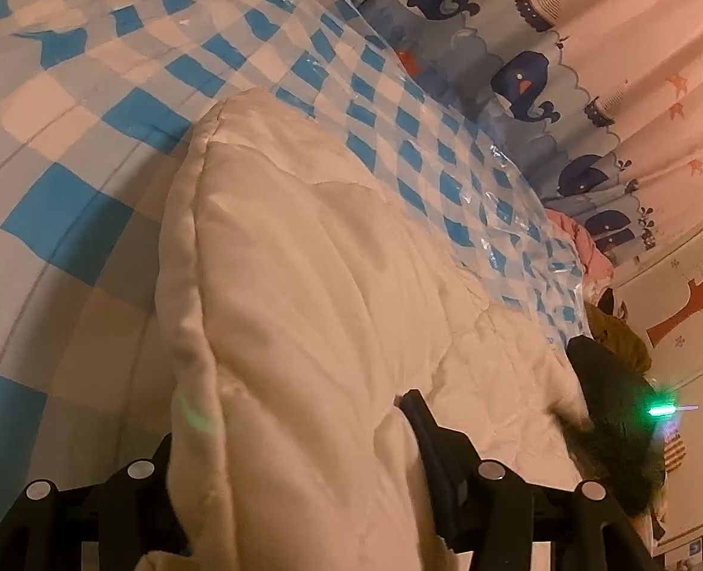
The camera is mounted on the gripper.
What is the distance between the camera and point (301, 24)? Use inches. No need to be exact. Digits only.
20
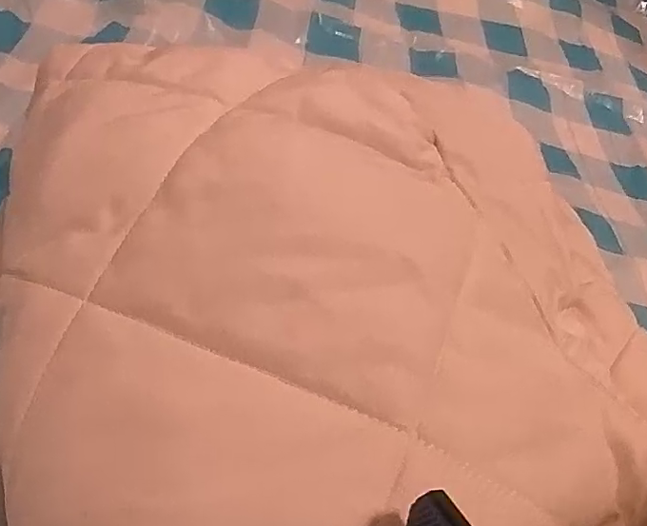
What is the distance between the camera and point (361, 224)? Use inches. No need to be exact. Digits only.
7
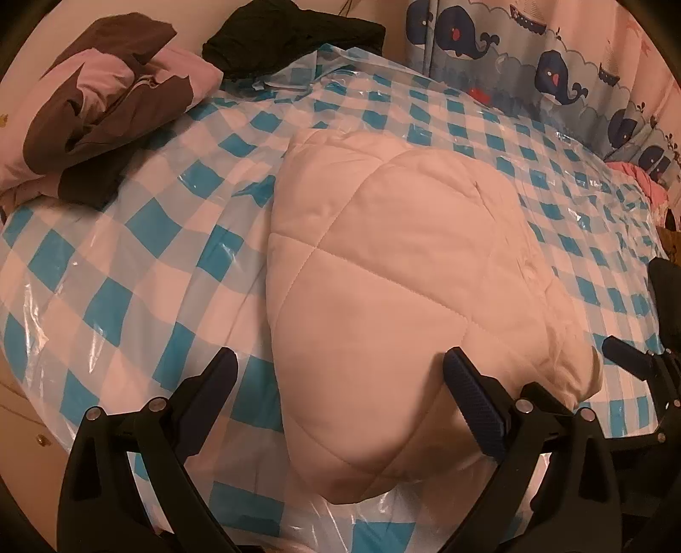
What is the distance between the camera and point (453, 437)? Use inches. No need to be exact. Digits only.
4
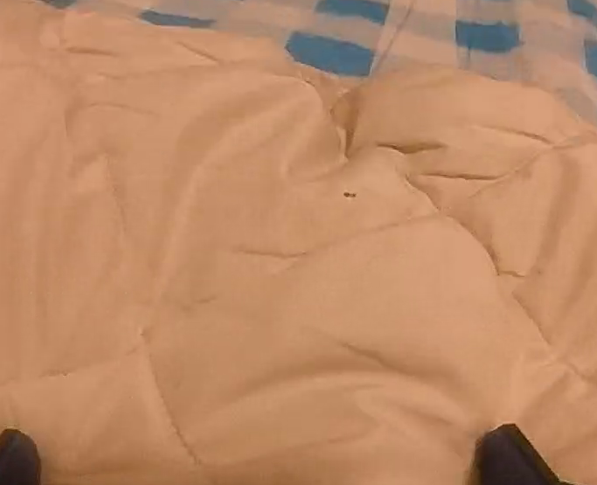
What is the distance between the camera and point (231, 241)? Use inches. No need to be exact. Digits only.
6
